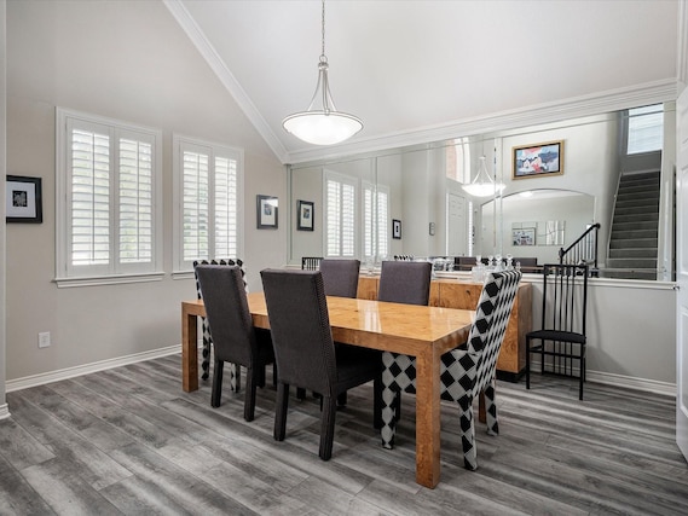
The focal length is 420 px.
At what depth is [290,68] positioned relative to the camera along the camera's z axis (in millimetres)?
4581

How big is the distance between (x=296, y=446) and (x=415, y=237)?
2922mm

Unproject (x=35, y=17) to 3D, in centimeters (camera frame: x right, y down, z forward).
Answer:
(-252, -196, 343)

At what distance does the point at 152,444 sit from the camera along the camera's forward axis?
2.47 m

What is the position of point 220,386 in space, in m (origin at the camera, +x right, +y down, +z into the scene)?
(-0.89, 0.92, 3.01)

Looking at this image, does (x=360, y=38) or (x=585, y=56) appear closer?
(x=585, y=56)

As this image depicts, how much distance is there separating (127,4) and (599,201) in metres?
4.70

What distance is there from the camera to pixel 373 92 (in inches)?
177

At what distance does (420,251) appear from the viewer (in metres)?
4.73

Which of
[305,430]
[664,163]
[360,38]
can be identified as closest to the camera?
[305,430]

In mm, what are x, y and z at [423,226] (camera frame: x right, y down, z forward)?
(905, -356, 4705)

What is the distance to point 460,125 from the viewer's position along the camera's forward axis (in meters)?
4.35

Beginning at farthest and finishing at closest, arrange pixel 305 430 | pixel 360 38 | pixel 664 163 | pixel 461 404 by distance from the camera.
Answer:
pixel 360 38 > pixel 664 163 > pixel 305 430 > pixel 461 404

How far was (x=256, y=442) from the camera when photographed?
2.47 m

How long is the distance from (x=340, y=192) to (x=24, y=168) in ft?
10.8

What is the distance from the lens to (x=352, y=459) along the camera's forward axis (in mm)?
2263

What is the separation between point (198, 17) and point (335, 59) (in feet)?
4.93

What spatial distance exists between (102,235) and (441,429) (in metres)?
3.42

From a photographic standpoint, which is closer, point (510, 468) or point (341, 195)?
point (510, 468)

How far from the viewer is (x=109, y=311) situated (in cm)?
405

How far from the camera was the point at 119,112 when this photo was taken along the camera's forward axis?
4027 millimetres

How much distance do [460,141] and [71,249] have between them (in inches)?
152

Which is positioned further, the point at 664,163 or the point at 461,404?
the point at 664,163
